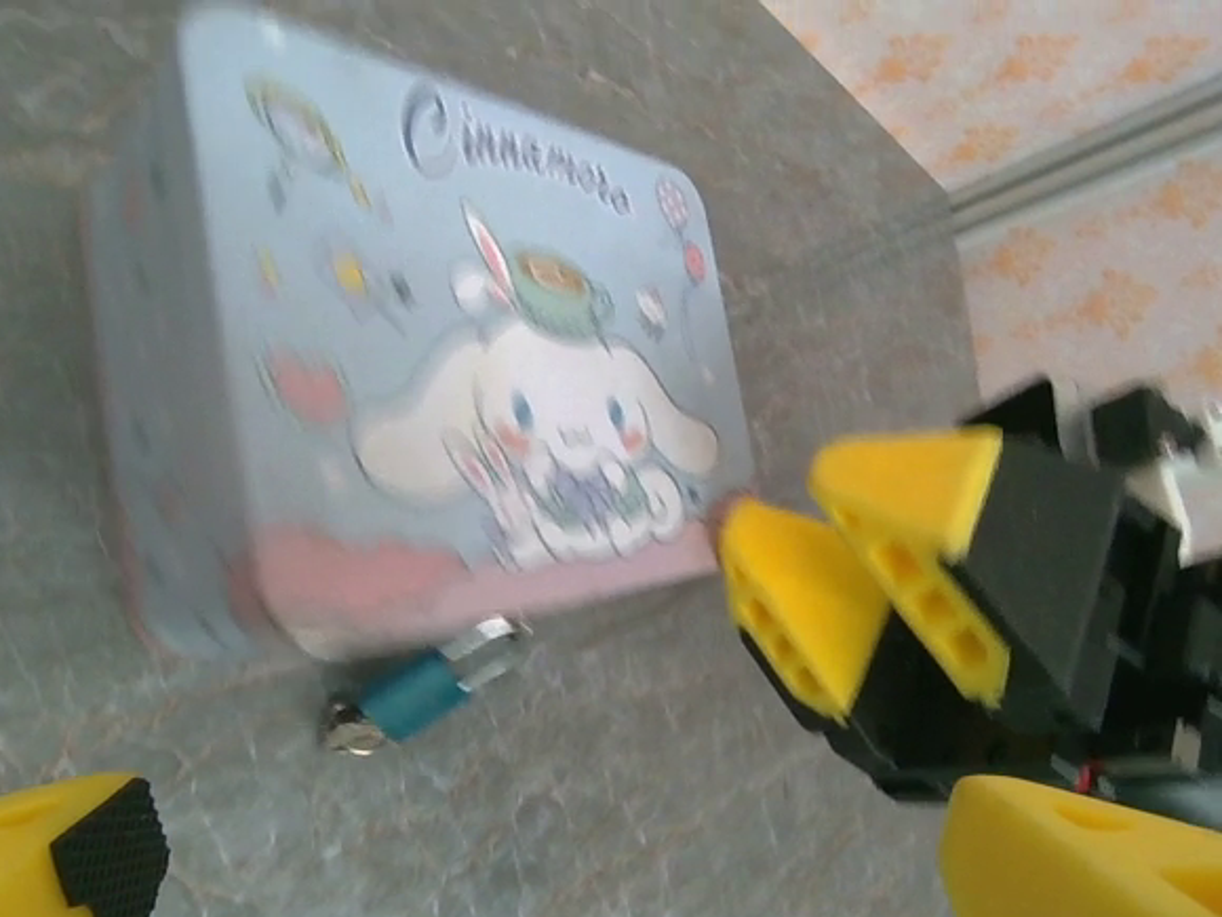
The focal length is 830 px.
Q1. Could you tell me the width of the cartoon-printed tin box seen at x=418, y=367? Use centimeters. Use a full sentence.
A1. The cartoon-printed tin box seen at x=418, y=367 measures 12.7 centimeters across.

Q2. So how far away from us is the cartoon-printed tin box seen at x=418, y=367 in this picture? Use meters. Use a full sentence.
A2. The distance between the lens and the cartoon-printed tin box seen at x=418, y=367 is 0.176 meters.

